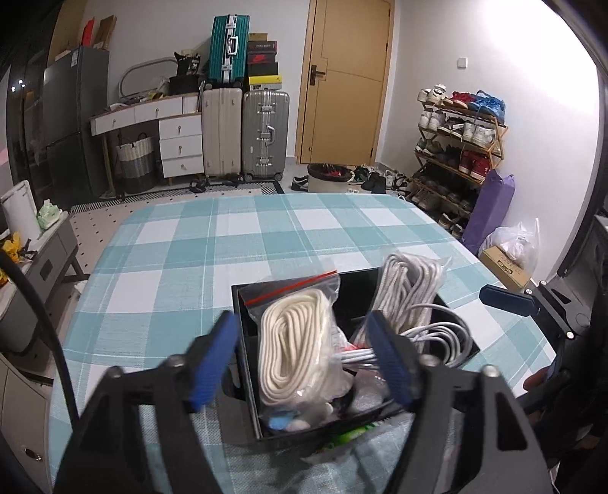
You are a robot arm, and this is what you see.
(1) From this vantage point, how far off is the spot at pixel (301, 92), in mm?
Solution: 1836 millimetres from the camera.
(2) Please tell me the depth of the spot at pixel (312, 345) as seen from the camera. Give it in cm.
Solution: Looks like 12.6 centimetres.
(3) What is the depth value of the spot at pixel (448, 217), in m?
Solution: Somewhere near 1.395 metres.
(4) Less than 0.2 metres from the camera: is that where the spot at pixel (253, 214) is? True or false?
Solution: False
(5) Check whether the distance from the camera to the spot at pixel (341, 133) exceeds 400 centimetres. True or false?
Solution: False
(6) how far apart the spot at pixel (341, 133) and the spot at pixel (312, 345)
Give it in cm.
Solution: Close to 248.7 centimetres.
